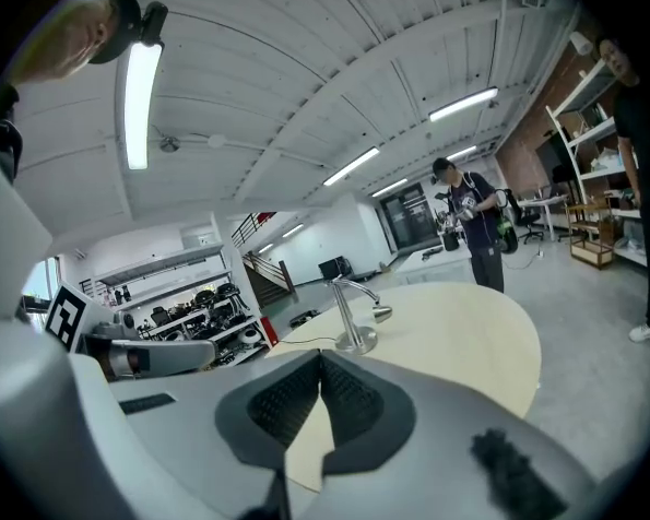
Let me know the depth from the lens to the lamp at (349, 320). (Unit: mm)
517

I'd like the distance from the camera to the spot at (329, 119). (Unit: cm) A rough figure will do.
199

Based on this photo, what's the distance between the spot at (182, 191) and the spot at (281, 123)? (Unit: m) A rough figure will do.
1.88

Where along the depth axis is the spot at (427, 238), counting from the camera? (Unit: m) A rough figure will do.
5.12

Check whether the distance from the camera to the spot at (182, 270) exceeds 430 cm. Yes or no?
Yes

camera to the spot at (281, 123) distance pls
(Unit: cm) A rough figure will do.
180

